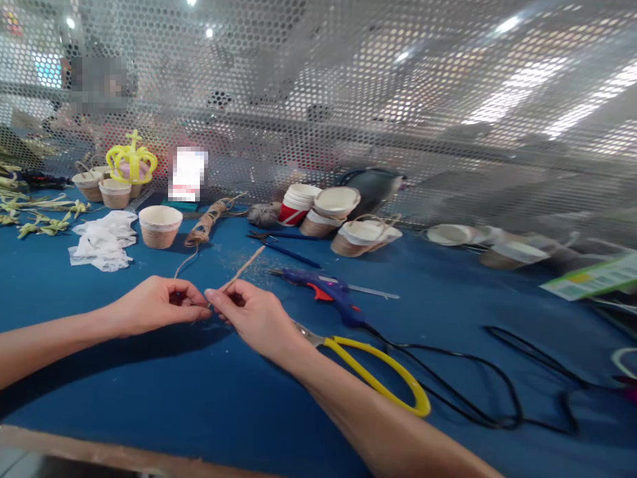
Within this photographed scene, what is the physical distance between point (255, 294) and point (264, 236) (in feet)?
0.934

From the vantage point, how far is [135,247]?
299mm

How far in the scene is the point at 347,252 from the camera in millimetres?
542

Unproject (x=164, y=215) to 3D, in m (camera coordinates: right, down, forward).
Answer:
(-0.222, -0.052, 0.299)

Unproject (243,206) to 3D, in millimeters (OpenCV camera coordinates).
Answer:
(-169, -113, 575)

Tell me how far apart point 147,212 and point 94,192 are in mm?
211

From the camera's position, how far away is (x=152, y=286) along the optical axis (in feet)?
0.591

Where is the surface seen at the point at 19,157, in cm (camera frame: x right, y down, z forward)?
(-74.6, -31.5, 29.6)

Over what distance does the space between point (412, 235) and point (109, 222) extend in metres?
0.752

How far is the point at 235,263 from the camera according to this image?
0.380 meters

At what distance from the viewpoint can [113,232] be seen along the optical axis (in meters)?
0.272

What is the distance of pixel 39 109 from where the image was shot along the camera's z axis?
0.290 meters

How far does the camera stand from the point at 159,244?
0.309 meters

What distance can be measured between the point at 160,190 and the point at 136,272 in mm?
364

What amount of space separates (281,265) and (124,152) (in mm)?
448

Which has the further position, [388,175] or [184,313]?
[388,175]

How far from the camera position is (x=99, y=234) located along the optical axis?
0.252 meters

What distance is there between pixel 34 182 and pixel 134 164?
30.4cm

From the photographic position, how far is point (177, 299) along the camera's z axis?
0.718 ft
